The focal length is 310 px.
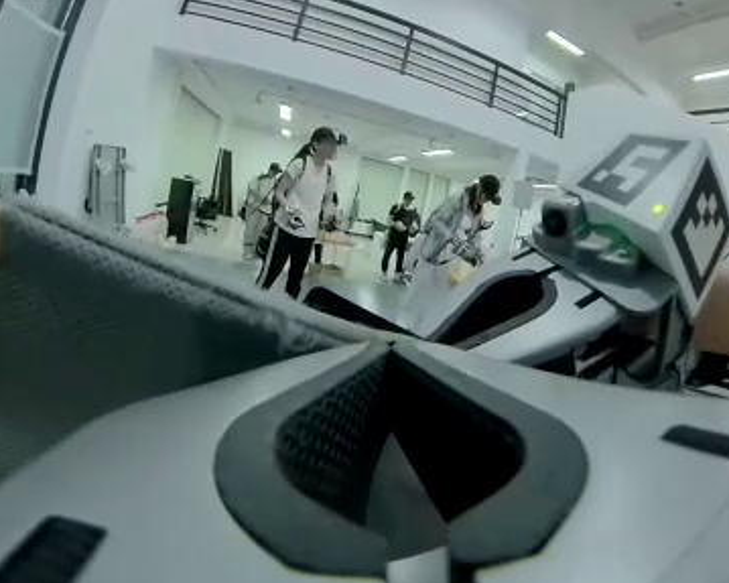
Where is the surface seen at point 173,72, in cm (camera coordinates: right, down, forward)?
(-289.2, -295.3, 330.9)

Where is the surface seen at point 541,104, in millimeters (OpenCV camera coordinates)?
(3166, -3154, 4193)

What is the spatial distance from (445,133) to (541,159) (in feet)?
5.858

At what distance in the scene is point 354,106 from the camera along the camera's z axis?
384.4 cm

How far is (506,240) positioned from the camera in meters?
4.482

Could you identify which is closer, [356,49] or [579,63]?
[356,49]

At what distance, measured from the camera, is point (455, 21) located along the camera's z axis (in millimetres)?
3325

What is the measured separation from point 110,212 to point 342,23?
370.5 cm

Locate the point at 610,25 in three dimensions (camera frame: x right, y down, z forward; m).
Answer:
(4.990, -4.958, 3.435)

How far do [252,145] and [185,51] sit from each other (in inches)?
182.40

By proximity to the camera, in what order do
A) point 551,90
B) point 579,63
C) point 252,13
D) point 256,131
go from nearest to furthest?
point 252,13
point 551,90
point 579,63
point 256,131

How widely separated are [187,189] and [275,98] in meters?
2.076

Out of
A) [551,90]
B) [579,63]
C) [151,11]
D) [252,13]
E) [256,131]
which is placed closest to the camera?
[151,11]

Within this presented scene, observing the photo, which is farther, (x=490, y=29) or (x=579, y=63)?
(x=579, y=63)

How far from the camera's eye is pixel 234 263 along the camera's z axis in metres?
3.929

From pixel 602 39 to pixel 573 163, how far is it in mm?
3119

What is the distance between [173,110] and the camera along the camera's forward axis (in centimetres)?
384.0

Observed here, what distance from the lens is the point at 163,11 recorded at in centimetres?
229.5

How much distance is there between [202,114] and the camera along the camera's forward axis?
18.041ft

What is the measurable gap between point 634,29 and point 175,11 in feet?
28.123

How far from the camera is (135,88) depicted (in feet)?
8.437

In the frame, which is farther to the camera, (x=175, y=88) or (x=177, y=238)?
(x=177, y=238)

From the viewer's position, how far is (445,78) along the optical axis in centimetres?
357.1
